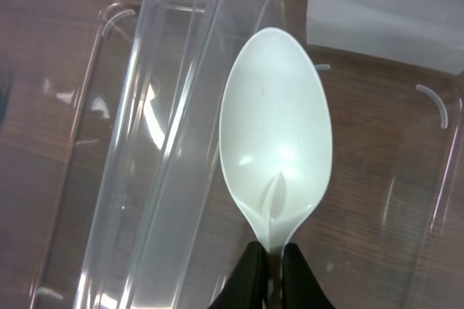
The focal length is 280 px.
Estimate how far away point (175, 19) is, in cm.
20.5
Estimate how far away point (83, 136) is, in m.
0.209
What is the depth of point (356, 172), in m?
0.177
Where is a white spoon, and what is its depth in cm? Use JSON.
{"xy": [279, 77], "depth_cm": 9.4}
